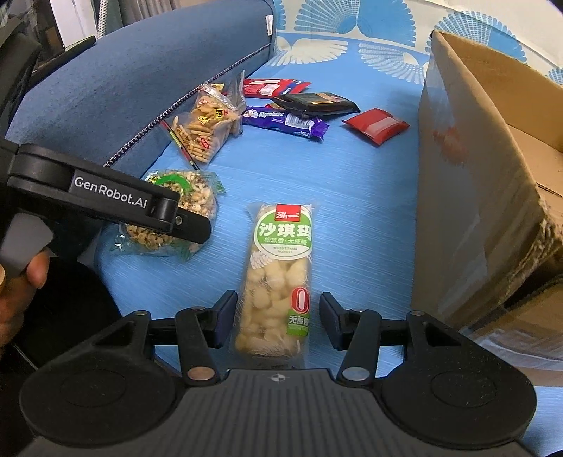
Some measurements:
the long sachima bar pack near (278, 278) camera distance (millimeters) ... 137
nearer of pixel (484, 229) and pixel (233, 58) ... pixel (484, 229)
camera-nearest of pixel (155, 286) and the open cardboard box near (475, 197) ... open cardboard box near (475, 197)
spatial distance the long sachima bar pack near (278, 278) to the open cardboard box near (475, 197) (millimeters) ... 104
